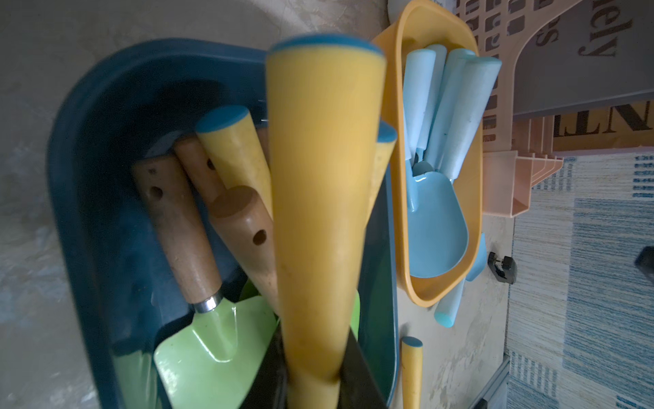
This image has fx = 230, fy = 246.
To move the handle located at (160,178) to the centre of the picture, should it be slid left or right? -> Right.
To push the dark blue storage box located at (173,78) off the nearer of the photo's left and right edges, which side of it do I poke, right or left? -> Right.
